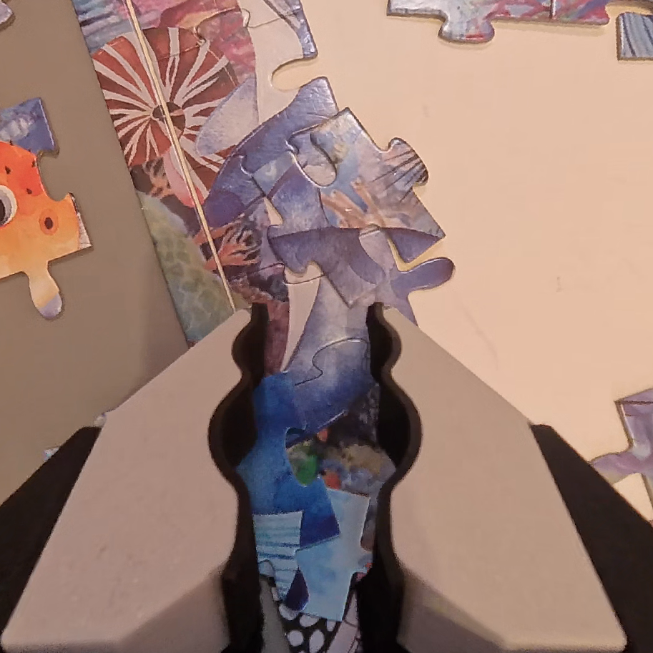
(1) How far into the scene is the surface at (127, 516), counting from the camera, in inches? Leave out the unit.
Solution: 2.9
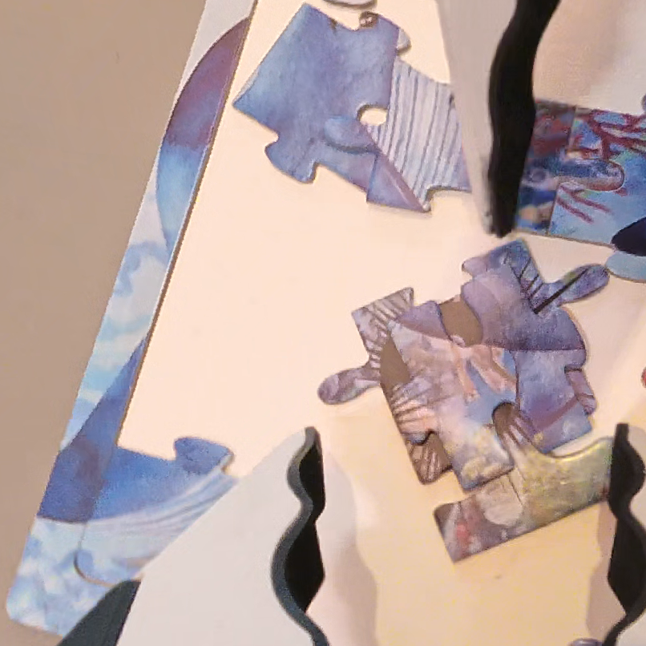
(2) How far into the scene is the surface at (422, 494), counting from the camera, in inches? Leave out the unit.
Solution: 6.0
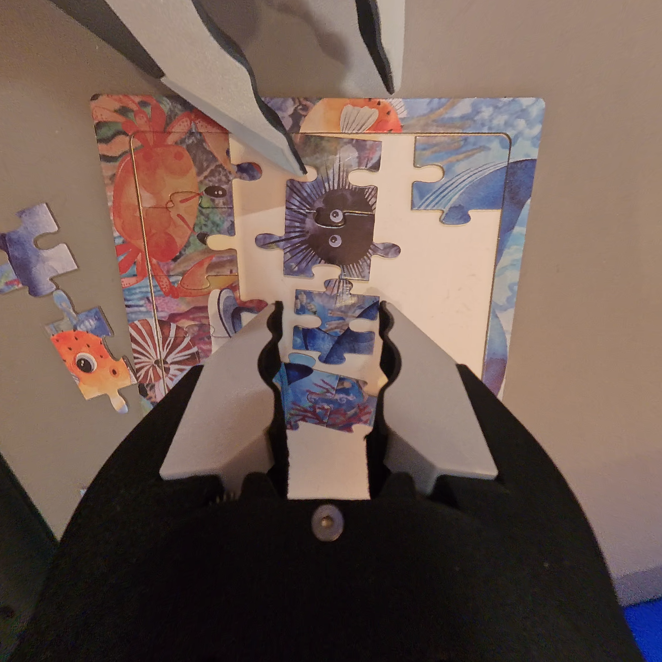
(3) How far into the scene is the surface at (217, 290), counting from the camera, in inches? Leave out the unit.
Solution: 6.0
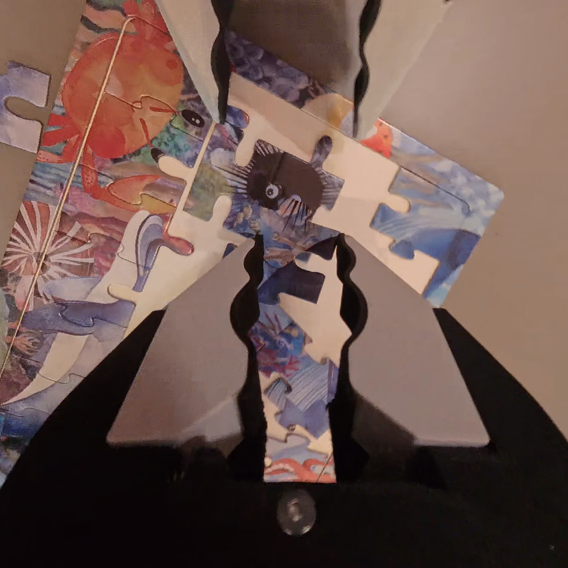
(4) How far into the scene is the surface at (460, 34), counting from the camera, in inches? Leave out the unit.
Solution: 6.3
